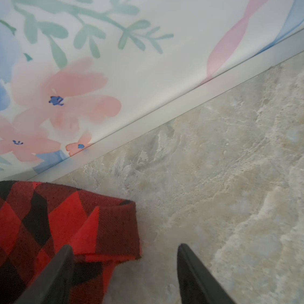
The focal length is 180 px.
the cloth near (38,230) forward offset from fingertips along the approach axis: 50 mm.
left or right from the gripper to the cloth near (38,230): Left.
